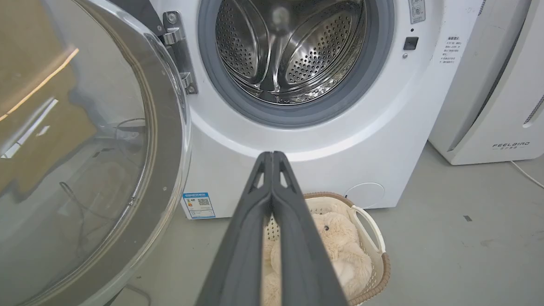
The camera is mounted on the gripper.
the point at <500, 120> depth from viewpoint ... 661 millimeters
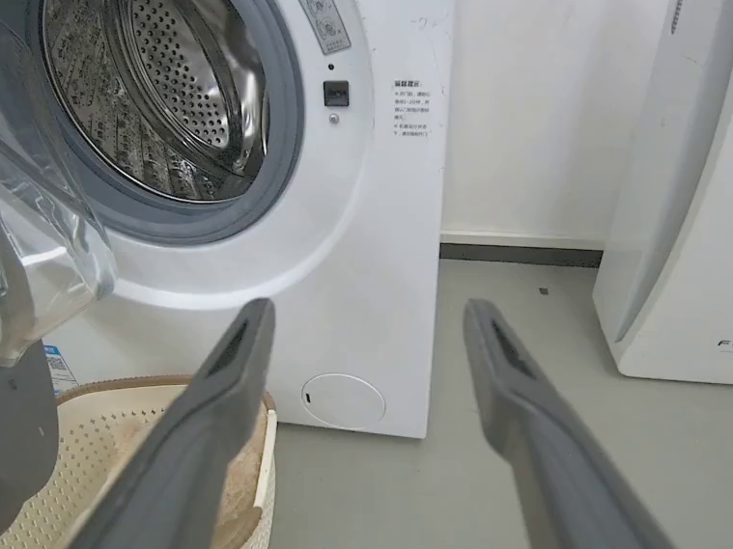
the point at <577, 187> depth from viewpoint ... 929 millimeters
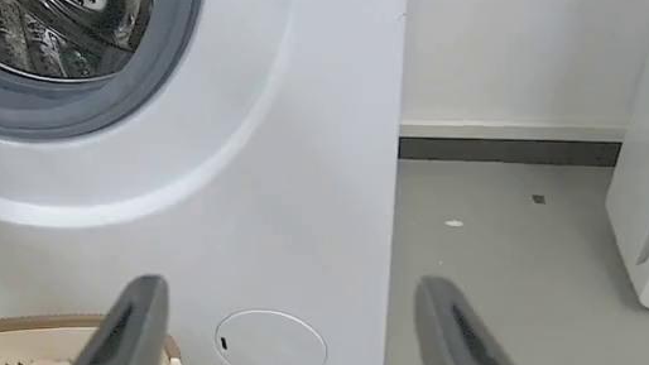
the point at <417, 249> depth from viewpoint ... 881 millimeters
